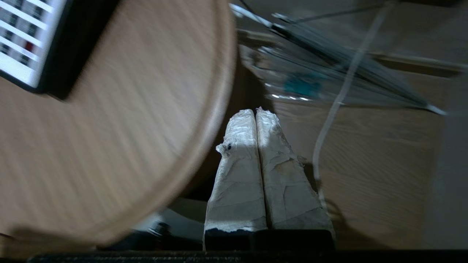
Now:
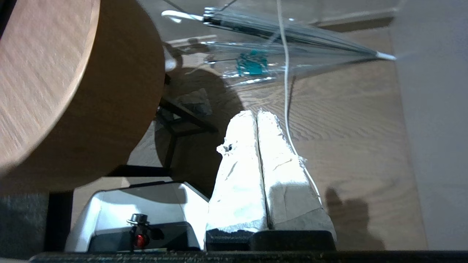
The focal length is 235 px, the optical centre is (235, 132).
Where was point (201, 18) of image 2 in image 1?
[268, 23]
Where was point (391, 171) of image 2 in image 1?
[400, 220]
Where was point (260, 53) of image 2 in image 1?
[316, 77]
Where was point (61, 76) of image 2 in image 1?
[168, 147]
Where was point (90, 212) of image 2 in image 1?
hidden
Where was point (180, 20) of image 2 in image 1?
[241, 15]
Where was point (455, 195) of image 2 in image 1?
out of view
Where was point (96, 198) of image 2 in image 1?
hidden
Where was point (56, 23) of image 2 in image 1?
[166, 72]
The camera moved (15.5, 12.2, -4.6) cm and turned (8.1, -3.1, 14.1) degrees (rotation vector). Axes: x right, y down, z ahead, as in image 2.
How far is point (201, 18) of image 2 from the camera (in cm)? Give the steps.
In image 1: (268, 23)
Lens distortion: small
Corrected for the turn = (268, 23) rotated by (-8.1, 3.1, -14.1) degrees = (256, 54)
Shift in x = 256 - 201 = 55 px
Pixels from centre = 256 - 235 = 21 px
Depth = (focal length × move right - pixels from centre × move ahead) / shift = (235 × 15.5 - 21 × (-4.6)) / 55 = (3642.5 - (-96.6)) / 55 = 3739.1 / 55 = 68.0 cm
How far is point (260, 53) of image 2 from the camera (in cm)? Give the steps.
In image 1: (316, 77)
Lens distortion: small
Corrected for the turn = (316, 77) rotated by (-8.1, 3.1, -14.1) degrees = (316, 91)
Shift in x = 316 - 260 = 56 px
Pixels from centre = 316 - 235 = 81 px
Depth = (focal length × move right - pixels from centre × move ahead) / shift = (235 × 15.5 - 81 × (-4.6)) / 56 = (3642.5 - (-372.6)) / 56 = 4015.1 / 56 = 71.7 cm
